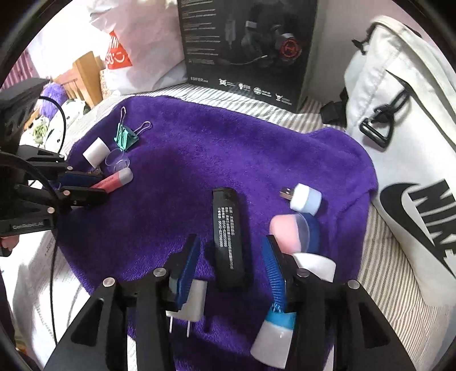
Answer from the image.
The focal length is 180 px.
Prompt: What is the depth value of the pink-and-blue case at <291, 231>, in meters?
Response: 0.12 meters

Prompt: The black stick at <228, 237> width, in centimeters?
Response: 2 centimeters

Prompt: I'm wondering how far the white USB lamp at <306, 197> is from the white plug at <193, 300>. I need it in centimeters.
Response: 11 centimeters

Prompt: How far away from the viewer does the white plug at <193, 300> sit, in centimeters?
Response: 9 centimeters

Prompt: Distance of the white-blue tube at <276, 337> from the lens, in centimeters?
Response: 7 centimeters

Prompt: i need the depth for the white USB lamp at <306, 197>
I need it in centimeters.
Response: 13 centimeters

